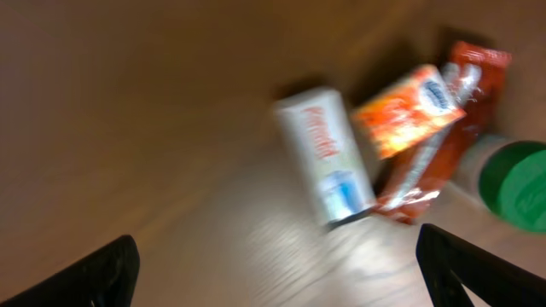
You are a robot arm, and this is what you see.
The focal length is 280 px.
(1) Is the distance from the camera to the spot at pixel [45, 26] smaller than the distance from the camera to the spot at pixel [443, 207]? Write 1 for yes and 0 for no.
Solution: 1
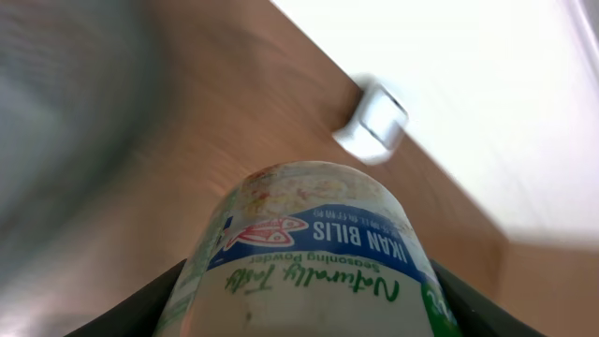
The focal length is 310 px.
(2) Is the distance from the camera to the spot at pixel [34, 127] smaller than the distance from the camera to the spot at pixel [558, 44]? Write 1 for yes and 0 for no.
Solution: 1
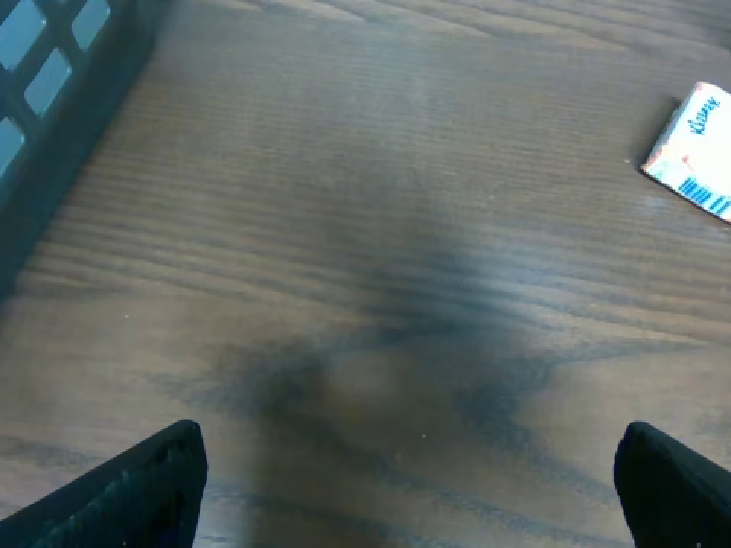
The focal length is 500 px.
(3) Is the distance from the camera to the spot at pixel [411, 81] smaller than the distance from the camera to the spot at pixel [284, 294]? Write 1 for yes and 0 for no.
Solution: 0
